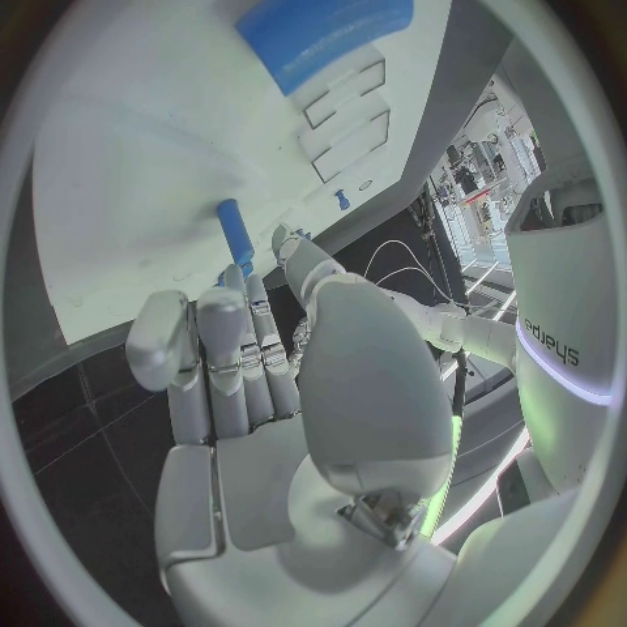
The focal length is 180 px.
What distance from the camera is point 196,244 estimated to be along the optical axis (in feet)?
0.479

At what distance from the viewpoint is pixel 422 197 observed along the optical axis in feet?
1.933

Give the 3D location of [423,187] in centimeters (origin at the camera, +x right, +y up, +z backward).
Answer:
(45.4, 38.7, -52.7)

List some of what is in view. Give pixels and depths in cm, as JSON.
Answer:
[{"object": "peg", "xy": [235, 235], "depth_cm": 11.2}]

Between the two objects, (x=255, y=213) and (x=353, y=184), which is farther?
(x=353, y=184)

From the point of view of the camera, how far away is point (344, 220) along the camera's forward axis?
35.6cm

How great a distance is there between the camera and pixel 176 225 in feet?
0.352

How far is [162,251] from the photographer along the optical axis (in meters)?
0.118

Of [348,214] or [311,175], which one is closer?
[311,175]

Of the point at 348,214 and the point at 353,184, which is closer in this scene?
the point at 353,184

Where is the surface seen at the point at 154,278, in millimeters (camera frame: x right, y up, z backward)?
(-154, 27, -138)

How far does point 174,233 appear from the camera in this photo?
0.367ft

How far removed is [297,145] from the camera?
111 mm

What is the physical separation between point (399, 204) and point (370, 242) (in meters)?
0.215

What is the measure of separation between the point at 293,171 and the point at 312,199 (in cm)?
6.5

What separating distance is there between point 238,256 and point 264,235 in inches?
4.72

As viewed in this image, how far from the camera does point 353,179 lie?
0.194 meters

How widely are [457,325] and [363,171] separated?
454mm
